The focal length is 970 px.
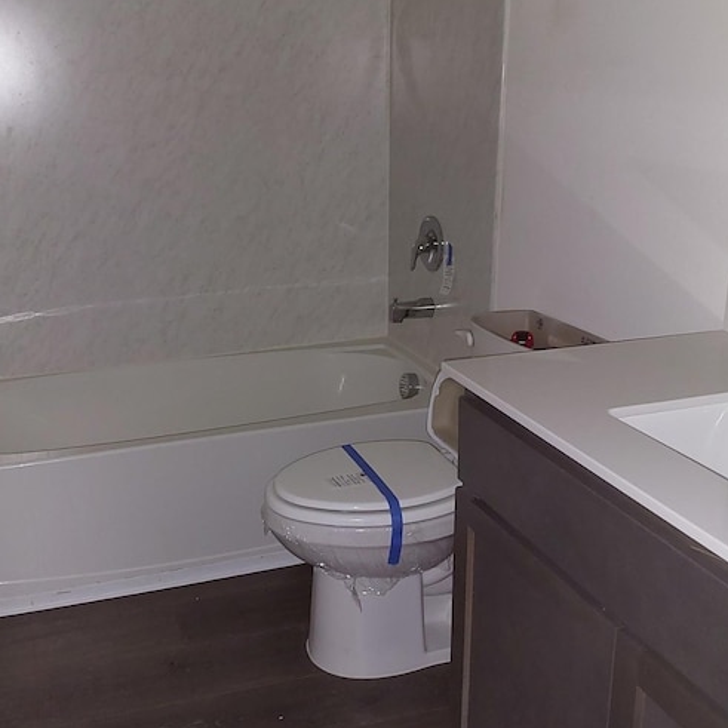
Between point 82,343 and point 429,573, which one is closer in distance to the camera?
point 429,573

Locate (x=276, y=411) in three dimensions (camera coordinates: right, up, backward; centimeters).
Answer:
(-29, -16, -327)

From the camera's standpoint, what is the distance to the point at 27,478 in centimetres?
239

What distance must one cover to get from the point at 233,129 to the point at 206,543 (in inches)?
50.7

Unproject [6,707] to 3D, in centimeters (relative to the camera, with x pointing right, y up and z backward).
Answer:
(-77, -74, -210)

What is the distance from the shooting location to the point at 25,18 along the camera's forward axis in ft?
8.93

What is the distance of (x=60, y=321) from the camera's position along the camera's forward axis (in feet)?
9.84

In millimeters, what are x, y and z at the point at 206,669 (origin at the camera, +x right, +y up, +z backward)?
(-359, -697, -2234)

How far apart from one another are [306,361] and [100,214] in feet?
2.72

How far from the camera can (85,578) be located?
2.50 m

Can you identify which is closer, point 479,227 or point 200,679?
point 200,679

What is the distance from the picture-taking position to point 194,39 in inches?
114

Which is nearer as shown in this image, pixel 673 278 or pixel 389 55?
pixel 673 278

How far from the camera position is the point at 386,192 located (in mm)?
3268

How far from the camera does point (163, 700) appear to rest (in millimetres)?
2126

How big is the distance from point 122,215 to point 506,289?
1.22 metres

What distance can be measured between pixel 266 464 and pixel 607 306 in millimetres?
994

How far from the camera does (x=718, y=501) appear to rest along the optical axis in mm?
1134

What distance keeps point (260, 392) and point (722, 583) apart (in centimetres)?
232

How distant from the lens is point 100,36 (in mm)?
2804

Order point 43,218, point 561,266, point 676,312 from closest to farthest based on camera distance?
point 676,312
point 561,266
point 43,218

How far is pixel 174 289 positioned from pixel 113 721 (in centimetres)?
143

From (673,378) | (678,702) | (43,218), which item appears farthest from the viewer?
(43,218)
